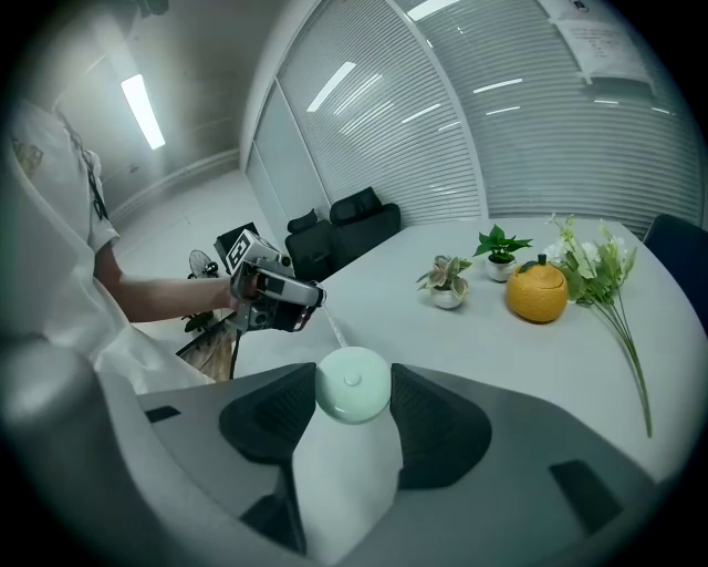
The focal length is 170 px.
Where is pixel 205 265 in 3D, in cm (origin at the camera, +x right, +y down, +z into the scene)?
(-259.5, -30.2, 239.8)

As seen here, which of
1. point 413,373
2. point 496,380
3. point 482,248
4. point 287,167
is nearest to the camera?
point 413,373

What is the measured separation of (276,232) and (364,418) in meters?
3.33

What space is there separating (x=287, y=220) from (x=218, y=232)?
1.62 m

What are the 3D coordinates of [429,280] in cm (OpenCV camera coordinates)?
(12.8, -0.3, 26.1)

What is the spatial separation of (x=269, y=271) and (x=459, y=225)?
754mm

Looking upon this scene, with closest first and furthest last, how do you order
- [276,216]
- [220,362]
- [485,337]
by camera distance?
1. [485,337]
2. [220,362]
3. [276,216]

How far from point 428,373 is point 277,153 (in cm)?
227.8

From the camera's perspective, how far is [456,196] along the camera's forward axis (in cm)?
65.7

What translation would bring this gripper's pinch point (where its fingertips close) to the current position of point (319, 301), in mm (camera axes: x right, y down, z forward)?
(-35, -28, 103)

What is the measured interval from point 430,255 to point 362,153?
822mm

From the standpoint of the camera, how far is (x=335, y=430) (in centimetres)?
16.6

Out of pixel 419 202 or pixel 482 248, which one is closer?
pixel 482 248

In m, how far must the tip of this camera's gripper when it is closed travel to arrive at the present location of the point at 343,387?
0.02

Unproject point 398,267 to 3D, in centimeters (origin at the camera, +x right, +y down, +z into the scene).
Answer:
(14.4, -4.6, 50.1)

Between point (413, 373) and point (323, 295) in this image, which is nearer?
point (413, 373)

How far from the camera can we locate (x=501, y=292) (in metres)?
0.25

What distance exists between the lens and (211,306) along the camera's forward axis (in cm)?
25.4

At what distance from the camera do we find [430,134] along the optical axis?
0.57 m

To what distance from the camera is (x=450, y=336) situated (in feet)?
0.74

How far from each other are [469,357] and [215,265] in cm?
322.3

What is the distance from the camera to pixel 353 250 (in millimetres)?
1047

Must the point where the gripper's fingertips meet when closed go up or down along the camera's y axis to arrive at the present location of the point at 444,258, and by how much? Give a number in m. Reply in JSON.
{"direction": "up", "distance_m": 0.095}

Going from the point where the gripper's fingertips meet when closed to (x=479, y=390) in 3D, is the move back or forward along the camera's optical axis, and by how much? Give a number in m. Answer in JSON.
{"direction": "back", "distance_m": 0.059}

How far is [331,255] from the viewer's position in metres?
1.16

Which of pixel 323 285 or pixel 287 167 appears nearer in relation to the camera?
pixel 323 285

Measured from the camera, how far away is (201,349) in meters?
2.31
